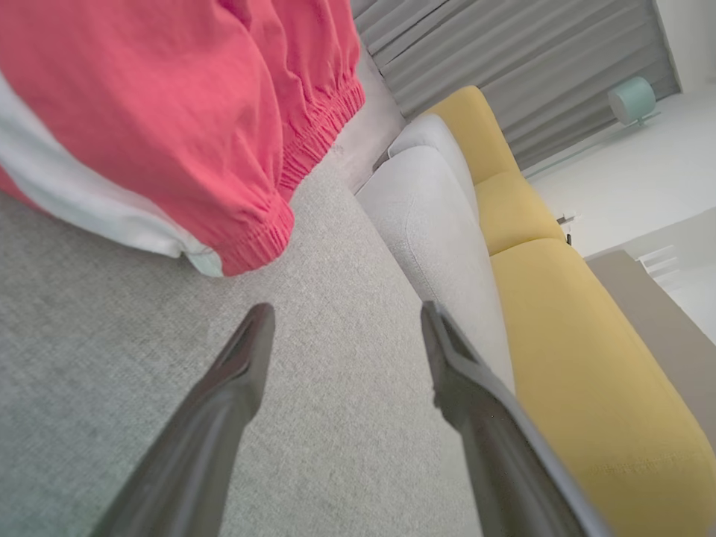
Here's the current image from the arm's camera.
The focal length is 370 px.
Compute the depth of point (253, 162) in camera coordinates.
Estimated at 13.6 centimetres.
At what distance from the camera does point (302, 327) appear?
20.5 centimetres.
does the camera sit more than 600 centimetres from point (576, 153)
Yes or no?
no
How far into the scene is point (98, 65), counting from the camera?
Somewhere near 8.8 centimetres.
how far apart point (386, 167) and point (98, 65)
My estimate is 137.2 centimetres.
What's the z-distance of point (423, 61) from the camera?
I'd estimate 327.1 centimetres.
